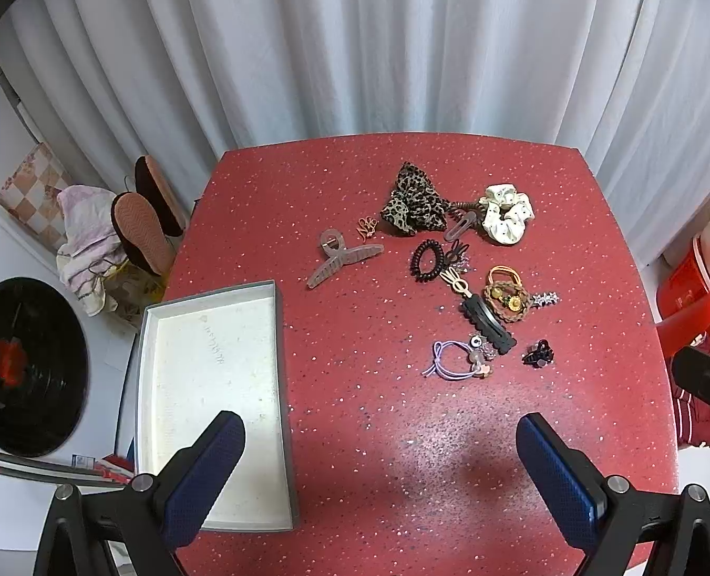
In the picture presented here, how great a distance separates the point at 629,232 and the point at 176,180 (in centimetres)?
136.2

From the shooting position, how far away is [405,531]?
0.264 metres

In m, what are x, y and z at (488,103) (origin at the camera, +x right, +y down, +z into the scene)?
(0.258, -0.382, 0.542)

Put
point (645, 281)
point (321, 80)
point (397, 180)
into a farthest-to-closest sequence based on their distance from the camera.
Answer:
point (645, 281) → point (321, 80) → point (397, 180)

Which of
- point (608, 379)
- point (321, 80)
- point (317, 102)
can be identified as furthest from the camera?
point (317, 102)

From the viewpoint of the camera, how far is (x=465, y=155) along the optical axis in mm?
532

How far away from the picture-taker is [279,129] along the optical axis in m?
0.690

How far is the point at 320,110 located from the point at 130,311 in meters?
1.041

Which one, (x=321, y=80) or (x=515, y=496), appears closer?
(x=515, y=496)

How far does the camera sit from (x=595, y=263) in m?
0.397

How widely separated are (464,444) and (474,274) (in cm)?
21.5

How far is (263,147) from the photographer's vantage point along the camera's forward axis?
2.002ft

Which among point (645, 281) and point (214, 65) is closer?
point (214, 65)

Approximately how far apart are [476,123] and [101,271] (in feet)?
2.970

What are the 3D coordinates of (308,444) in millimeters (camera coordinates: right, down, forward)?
(-54, 170, 324)

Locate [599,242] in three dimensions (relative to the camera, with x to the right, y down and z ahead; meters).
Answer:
(0.394, -0.086, 0.417)

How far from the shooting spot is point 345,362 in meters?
0.368

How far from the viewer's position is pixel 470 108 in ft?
1.775

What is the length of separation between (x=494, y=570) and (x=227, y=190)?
2.297ft

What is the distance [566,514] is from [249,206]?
0.556 m

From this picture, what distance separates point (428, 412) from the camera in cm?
32.7

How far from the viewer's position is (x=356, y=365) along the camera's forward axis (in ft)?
1.195

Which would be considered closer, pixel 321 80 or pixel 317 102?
pixel 321 80
